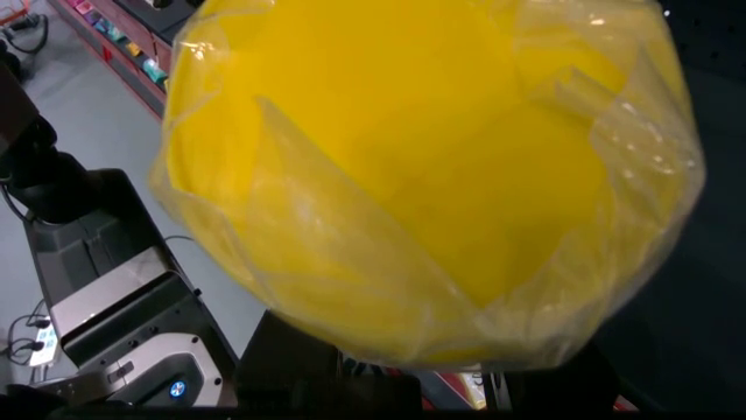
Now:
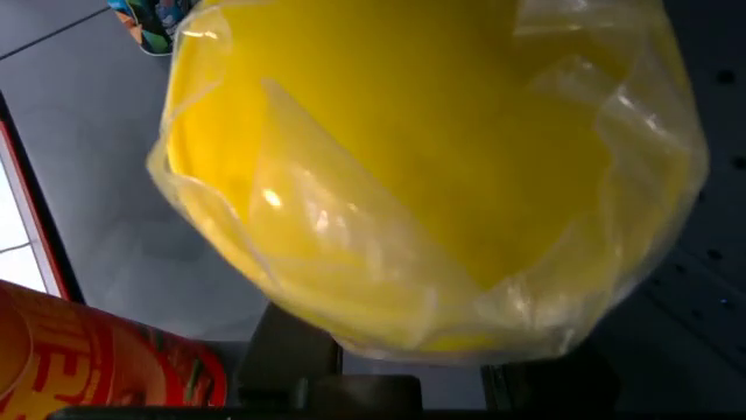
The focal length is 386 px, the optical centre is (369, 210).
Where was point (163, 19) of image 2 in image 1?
out of view
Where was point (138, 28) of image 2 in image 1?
out of view
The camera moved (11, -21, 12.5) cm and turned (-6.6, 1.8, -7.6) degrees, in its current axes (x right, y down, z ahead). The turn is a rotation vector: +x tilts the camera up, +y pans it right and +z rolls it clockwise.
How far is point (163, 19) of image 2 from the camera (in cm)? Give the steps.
Match in image 1: out of view, so can't triangulate
Estimated depth ≈ 34.0 cm
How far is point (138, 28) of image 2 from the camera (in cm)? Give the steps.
Match in image 1: out of view, so can't triangulate
Estimated depth ≈ 34.7 cm
